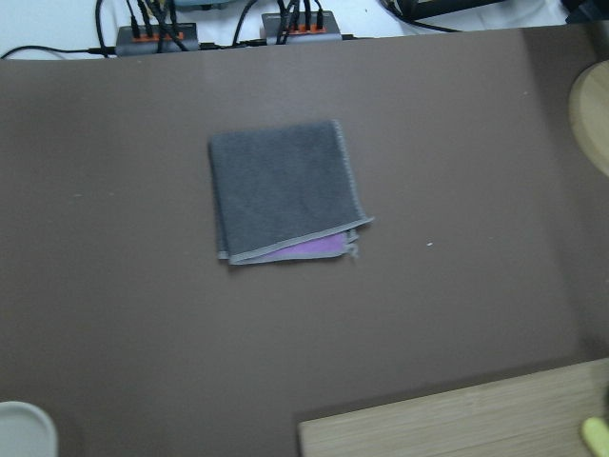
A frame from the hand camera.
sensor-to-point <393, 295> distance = 0.394 m
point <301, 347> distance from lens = 0.371 m
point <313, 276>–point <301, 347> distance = 0.062 m
